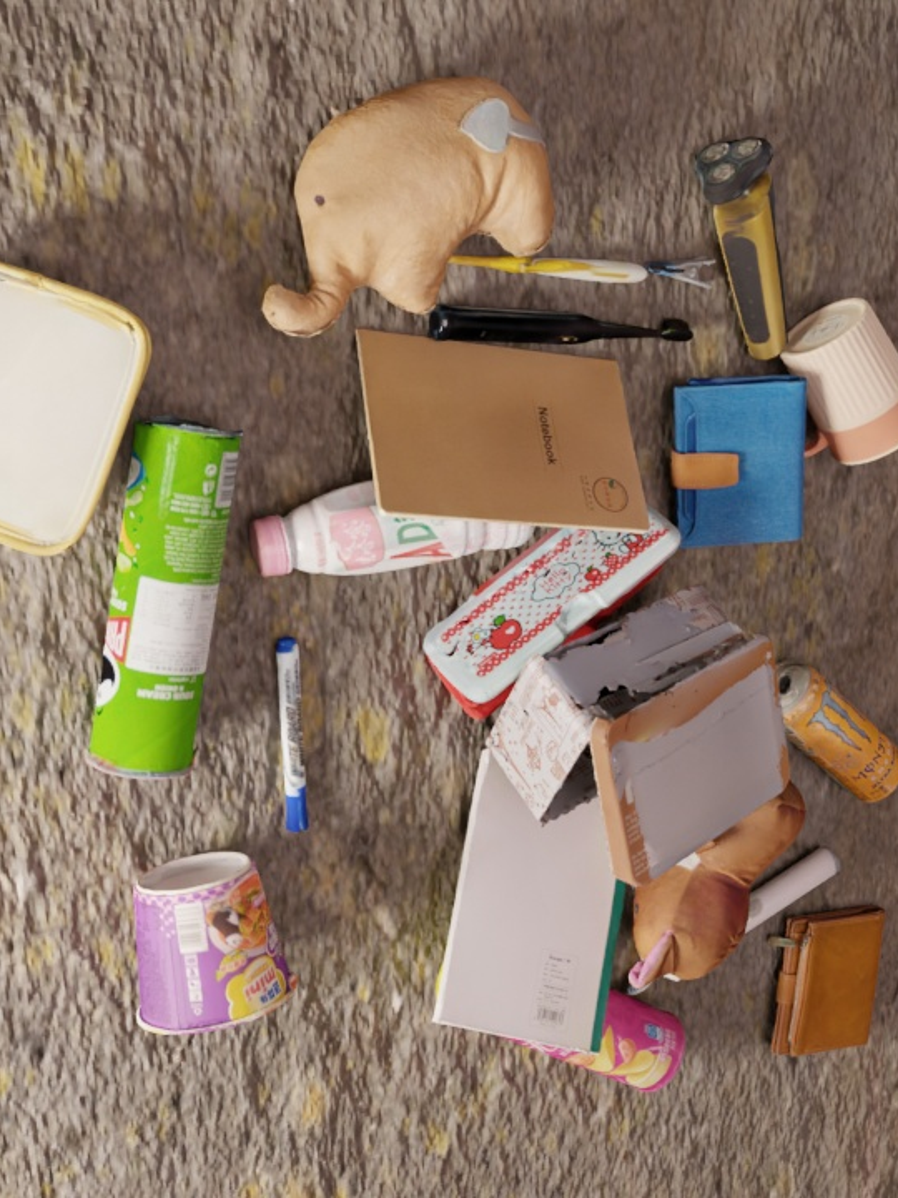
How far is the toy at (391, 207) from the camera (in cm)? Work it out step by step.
Opposite edges: (295, 207), (555, 207)
Physical span: about 17.3 cm
Span in the image = 555 - 295 = 260 px
Focal length: about 1530 px
Distance = focal length * physical span / span in the image = 1530 * 17.3 / 260 = 101.8 cm
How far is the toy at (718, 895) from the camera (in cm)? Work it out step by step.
Opposite edges: (796, 788), (628, 990)
Physical span: about 21.2 cm
Span in the image = sqrt((796 - 628)^2 + (990 - 788)^2) = 263 px
Distance = focal length * physical span / span in the image = 1530 * 21.2 / 263 = 123.3 cm
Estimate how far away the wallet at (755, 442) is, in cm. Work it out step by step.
Opposite edges: (739, 377), (739, 545)
Physical span: about 13.0 cm
Span in the image = 545 - 377 = 168 px
Distance = focal length * physical span / span in the image = 1530 * 13.0 / 168 = 118.4 cm
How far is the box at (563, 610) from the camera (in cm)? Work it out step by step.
Opposite edges: (444, 688), (658, 513)
Physical span: about 20.5 cm
Span in the image = sqrt((658 - 444)^2 + (688 - 513)^2) = 276 px
Distance = focal length * physical span / span in the image = 1530 * 20.5 / 276 = 113.6 cm
